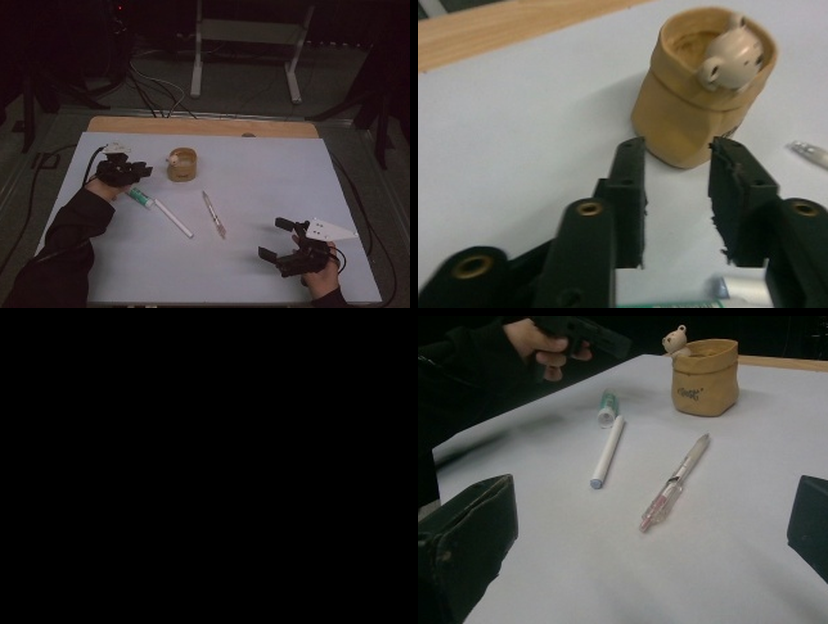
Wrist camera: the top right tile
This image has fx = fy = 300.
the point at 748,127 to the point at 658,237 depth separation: 6 cm
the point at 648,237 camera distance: 18 cm
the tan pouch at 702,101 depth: 16 cm
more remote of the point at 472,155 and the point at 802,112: the point at 802,112
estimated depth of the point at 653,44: 29 cm
